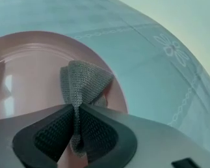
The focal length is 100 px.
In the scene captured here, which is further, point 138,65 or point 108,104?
point 138,65

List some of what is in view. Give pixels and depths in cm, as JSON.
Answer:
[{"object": "small grey knitted cloth", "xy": [84, 81], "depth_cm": 11.4}]

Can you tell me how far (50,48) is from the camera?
0.145 m

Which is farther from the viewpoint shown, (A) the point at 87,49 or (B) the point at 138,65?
(B) the point at 138,65

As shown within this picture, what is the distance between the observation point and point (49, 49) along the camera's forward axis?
5.67 inches

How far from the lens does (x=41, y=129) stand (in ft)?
0.197

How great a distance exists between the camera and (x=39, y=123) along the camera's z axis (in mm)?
65

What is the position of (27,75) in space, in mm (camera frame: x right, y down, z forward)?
(-117, -8, 122)

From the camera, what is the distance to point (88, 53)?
0.148m

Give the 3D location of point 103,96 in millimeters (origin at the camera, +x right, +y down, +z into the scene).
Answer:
(-2, 18, 145)

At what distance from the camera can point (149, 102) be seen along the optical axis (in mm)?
181

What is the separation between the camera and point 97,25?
0.813ft

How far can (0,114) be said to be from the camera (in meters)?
0.088

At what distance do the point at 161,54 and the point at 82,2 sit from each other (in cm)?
35.8

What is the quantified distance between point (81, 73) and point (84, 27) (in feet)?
0.579

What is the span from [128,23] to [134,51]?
15.5 cm

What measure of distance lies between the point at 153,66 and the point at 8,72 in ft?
0.966

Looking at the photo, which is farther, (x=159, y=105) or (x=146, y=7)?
(x=146, y=7)
